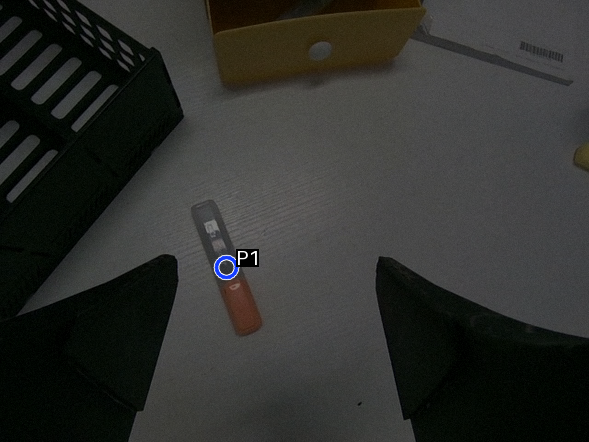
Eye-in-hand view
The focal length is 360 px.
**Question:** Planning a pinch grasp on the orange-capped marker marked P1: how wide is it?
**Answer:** 0.023 m

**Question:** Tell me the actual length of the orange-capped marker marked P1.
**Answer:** 0.120 m

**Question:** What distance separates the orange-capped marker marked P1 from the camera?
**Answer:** 0.306 m

